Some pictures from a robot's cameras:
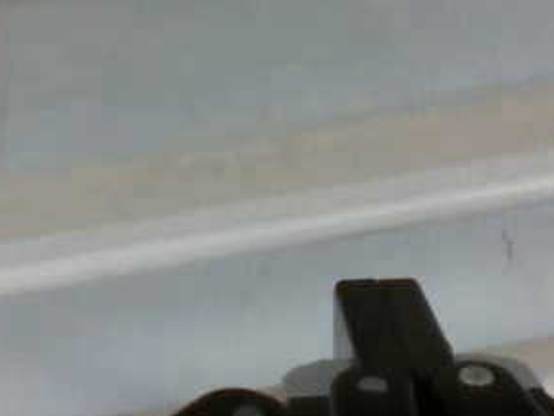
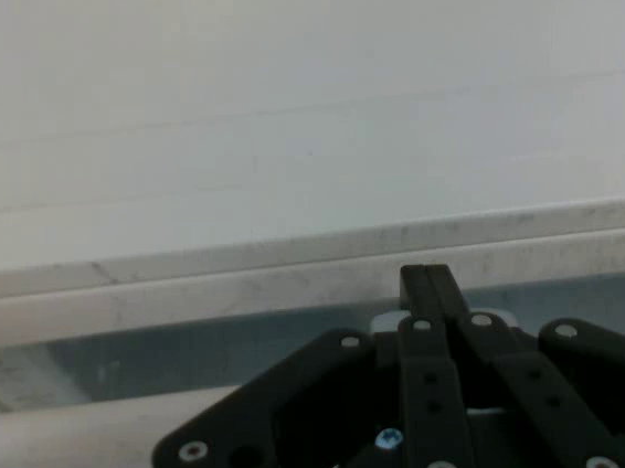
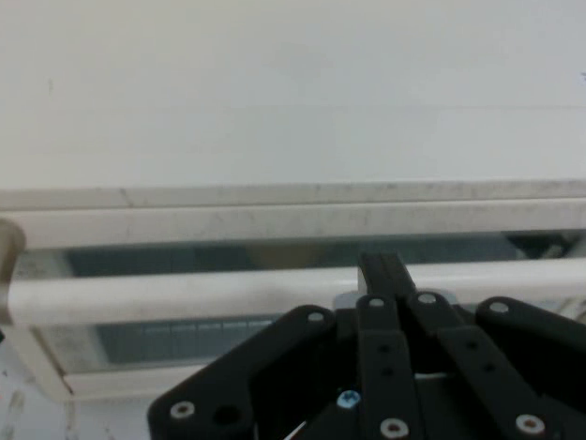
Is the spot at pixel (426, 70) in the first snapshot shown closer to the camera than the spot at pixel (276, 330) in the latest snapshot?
No

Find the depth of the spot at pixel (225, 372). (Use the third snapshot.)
About 4.7 in

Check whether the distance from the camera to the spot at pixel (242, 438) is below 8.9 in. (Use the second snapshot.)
Yes

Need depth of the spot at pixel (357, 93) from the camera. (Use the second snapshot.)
About 9.1 in

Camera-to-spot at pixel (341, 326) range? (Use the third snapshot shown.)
About 5.7 in

